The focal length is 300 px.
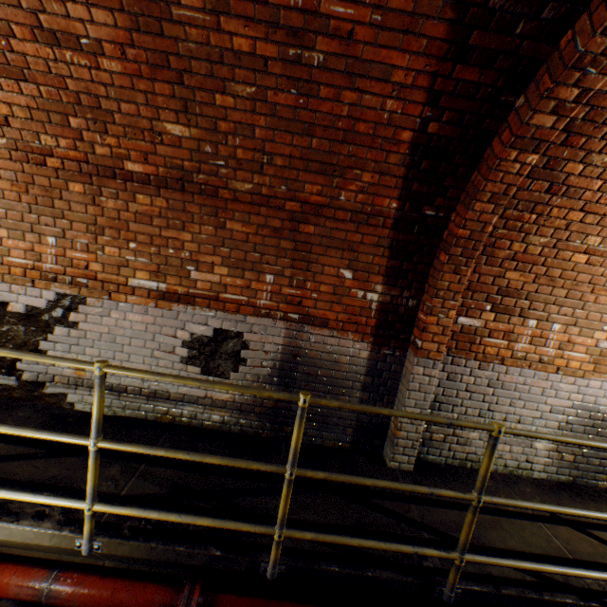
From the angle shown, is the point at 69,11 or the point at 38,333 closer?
the point at 69,11

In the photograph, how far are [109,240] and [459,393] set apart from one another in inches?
159

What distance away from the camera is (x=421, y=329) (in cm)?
304

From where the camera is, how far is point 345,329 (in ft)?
10.6

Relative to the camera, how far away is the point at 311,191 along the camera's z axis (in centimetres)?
277

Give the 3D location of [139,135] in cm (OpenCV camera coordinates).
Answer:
(-139, -143, 258)

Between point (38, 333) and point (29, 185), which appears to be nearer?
point (29, 185)

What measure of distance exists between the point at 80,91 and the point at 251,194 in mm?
1507

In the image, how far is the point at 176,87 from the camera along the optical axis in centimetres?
231

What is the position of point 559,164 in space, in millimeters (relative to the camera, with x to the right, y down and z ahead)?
(2059, -1119, 2445)

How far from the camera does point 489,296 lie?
10.3 feet

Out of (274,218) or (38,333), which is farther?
(38,333)

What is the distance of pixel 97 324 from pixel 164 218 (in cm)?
136

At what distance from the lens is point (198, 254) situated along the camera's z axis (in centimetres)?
306

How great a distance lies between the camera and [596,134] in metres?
2.25

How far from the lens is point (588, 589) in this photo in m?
2.29

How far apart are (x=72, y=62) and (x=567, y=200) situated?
4.14 metres

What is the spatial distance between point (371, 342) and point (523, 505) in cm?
172

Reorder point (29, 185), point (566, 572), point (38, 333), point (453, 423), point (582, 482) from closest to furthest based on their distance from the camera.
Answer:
point (453, 423) < point (566, 572) < point (29, 185) < point (38, 333) < point (582, 482)

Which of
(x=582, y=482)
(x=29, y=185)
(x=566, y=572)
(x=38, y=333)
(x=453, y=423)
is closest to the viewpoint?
(x=453, y=423)

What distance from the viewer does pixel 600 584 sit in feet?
7.71

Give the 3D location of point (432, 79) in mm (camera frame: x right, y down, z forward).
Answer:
(889, -1540, 2084)

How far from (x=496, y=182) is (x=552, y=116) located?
0.50 m
